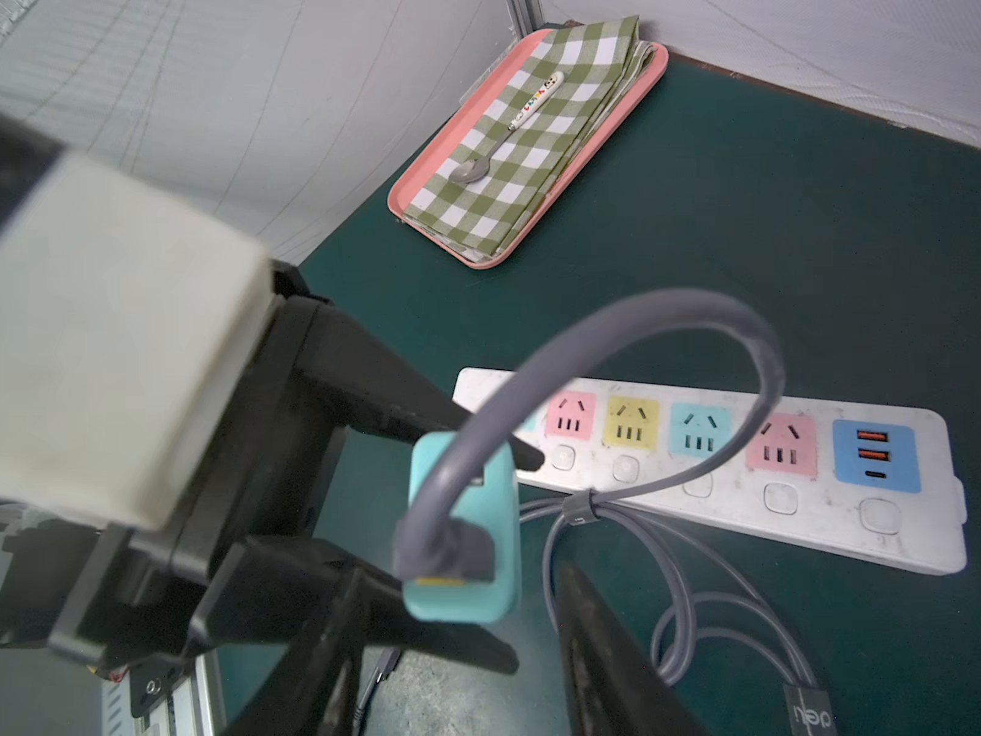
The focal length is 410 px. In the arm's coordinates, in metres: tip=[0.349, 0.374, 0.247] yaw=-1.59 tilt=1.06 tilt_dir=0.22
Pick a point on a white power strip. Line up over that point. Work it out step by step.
White power strip: at (842, 481)
Spot straight below the gripper: (592, 619)
Error right in the picture ≈ 0.152 m
Error up in the picture ≈ 0.061 m
Picture right, in the arm's axes = (cos(yaw), sin(yaw)) = (cos(-1.59), sin(-1.59)) = (-0.019, -1.000)
Picture up, in the arm's axes = (-sin(yaw), cos(yaw)) = (1.000, -0.019)
Move = error right × picture right + error up × picture up = 0.152 × (-0.019, -1.000) + 0.061 × (1.000, -0.019) = (0.058, -0.153) m
Target = tip + move = (0.349, 0.374) + (0.058, -0.153) = (0.407, 0.221) m
Length of the move = √(0.058² + (-0.153)²) = 0.164 m
Lined up before moving (within 0.02 m)? 0.164 ≥ 0.02, so no
